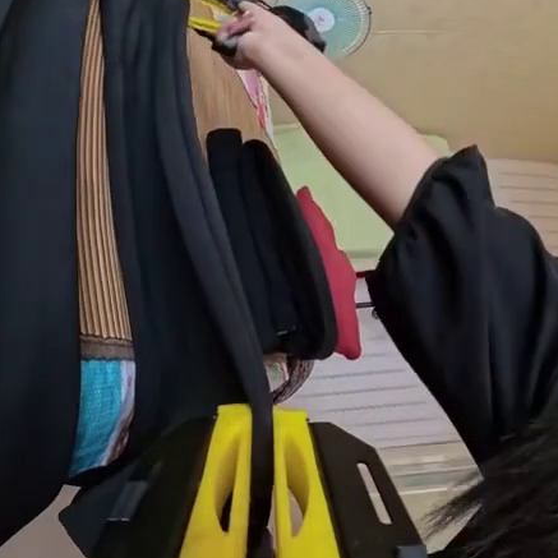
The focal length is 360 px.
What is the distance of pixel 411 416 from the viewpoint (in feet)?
8.043

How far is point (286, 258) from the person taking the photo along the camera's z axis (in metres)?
0.593

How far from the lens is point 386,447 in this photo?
7.849 feet

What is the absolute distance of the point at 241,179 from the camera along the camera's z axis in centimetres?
59.8

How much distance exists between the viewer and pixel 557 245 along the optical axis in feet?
8.102

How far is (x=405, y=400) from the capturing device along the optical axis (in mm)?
2472
